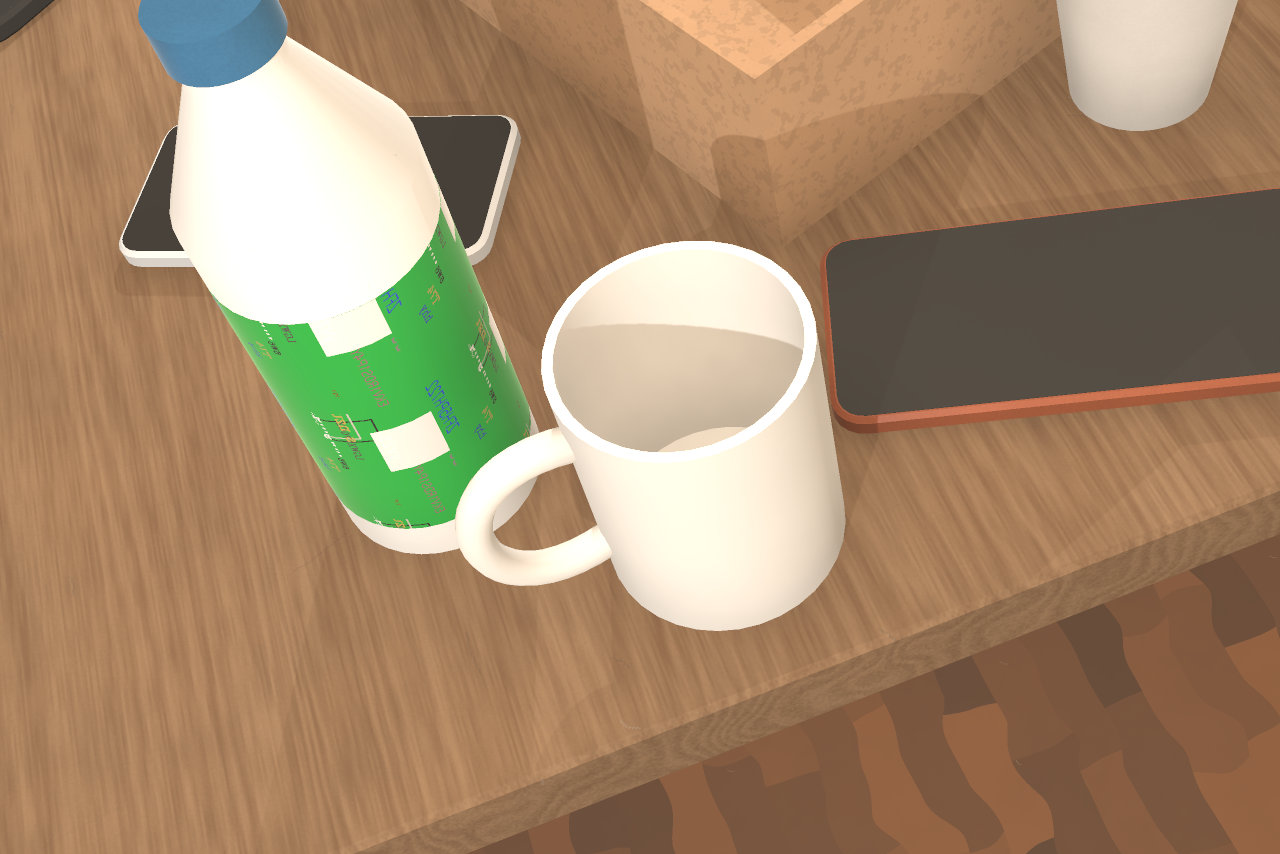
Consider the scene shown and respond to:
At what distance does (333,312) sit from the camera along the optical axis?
403 mm

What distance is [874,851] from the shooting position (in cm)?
127.5

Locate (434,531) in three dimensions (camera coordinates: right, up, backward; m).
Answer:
(-0.061, -0.031, -0.486)

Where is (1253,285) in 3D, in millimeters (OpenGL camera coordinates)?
(183, 42, -486)

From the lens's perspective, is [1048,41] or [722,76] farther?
[1048,41]

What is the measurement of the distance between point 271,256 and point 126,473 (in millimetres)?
178

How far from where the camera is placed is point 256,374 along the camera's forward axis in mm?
551

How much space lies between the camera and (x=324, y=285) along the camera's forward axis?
1.298ft

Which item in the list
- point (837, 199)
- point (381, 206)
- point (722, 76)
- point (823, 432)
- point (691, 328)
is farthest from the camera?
point (837, 199)

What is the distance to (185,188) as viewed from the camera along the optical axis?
39.1cm

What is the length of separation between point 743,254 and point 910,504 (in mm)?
98

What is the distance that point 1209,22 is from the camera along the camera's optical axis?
0.500m

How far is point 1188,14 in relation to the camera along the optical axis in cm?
49.2

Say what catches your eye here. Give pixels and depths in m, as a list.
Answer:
- bottle (337,269): 0.393 m

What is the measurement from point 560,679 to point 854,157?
19.9 centimetres

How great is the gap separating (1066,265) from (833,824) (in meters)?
0.871

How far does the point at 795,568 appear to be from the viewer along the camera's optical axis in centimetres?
44.8

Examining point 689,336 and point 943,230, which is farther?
point 943,230
